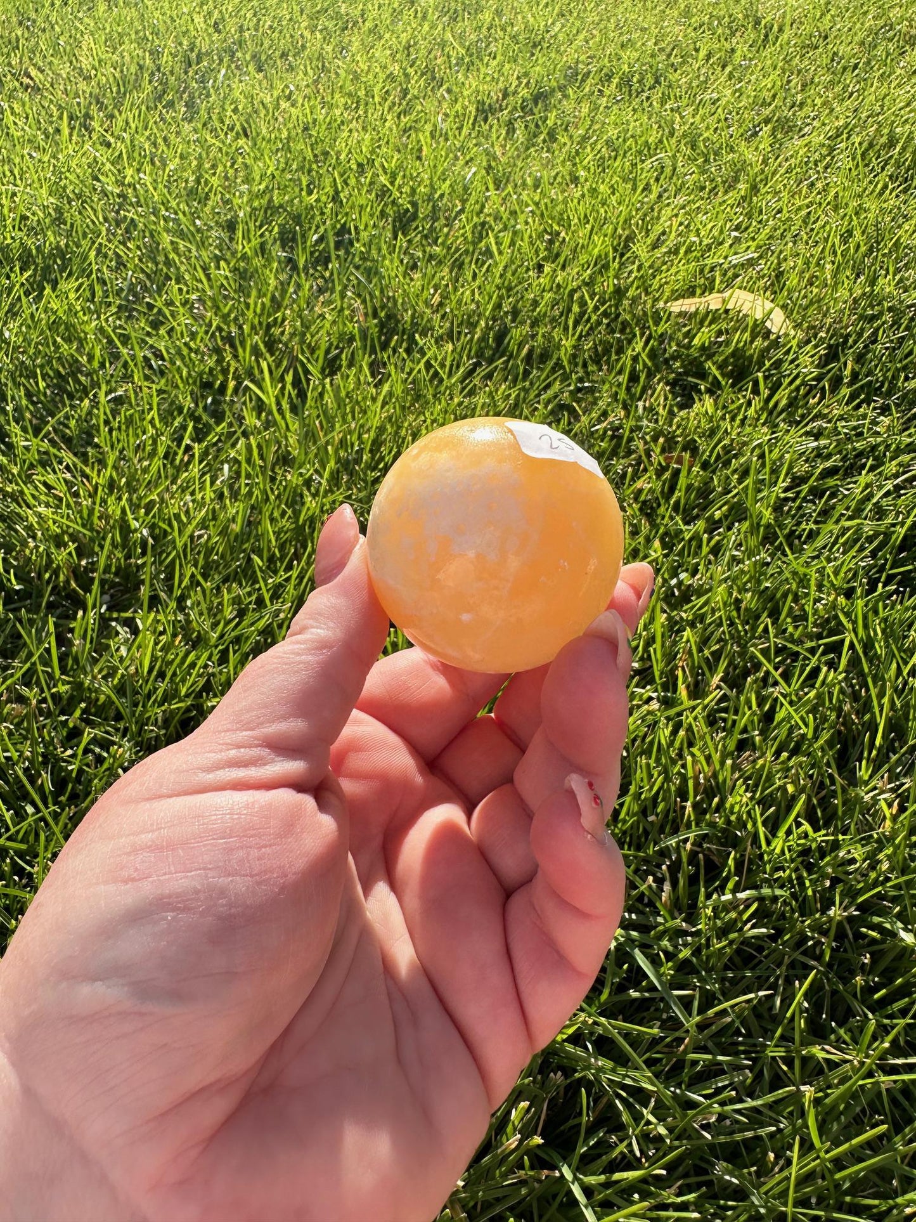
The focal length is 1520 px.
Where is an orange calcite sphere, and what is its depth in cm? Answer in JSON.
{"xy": [494, 544], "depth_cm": 28.5}
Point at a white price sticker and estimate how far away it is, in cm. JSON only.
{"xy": [549, 444], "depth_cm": 29.6}
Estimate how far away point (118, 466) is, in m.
0.42
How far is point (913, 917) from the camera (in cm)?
32.5
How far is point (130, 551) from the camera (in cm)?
39.5
